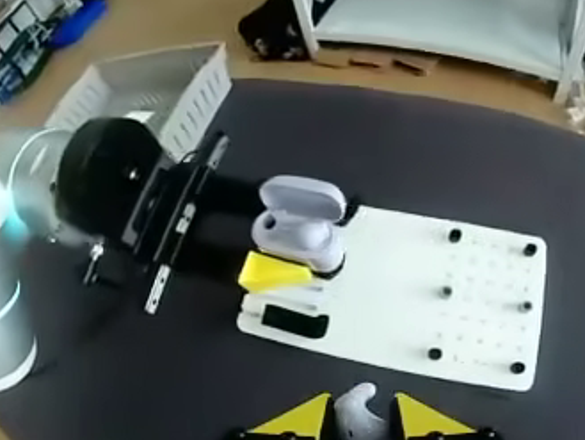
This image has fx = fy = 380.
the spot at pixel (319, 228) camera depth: 199 millimetres
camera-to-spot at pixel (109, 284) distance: 457 millimetres
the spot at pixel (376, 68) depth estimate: 1558 millimetres
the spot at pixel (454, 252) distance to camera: 348 millimetres
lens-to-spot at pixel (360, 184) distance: 419 millimetres
